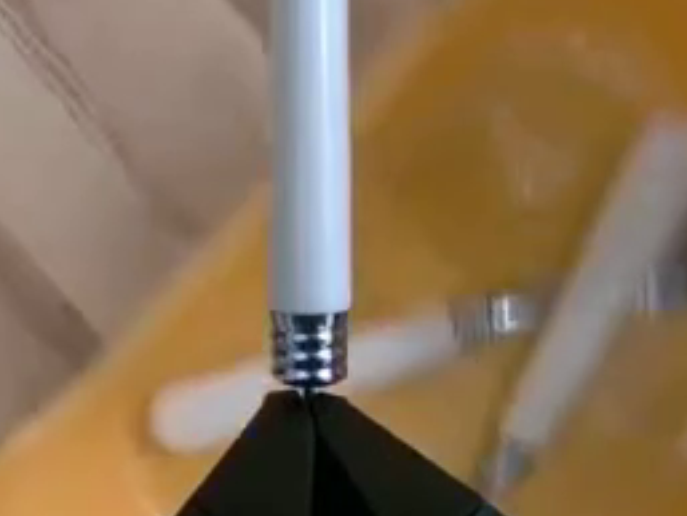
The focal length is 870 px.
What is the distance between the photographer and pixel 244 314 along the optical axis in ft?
0.754

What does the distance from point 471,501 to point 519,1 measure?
0.165m

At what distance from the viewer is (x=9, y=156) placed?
0.232 m

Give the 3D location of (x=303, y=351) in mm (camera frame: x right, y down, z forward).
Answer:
(-5, 11, 103)

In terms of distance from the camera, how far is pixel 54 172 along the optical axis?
0.232 metres

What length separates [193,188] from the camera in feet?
0.752

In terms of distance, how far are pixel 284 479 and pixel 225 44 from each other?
16.5 cm

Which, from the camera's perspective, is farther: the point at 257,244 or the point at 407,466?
the point at 257,244

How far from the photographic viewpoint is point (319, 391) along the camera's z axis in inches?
4.12

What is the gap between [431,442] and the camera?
9.09 inches

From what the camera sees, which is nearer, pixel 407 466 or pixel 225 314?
pixel 407 466

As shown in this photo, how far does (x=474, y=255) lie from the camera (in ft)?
0.735

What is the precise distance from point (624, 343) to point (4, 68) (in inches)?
6.99

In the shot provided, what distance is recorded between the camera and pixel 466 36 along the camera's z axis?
217 mm

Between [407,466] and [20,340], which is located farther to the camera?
[20,340]

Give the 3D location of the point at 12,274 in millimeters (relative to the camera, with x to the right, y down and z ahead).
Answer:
(-95, 4, 237)

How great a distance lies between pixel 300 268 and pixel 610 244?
13.8 cm

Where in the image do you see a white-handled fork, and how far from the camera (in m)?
(306, 65), 0.099 m
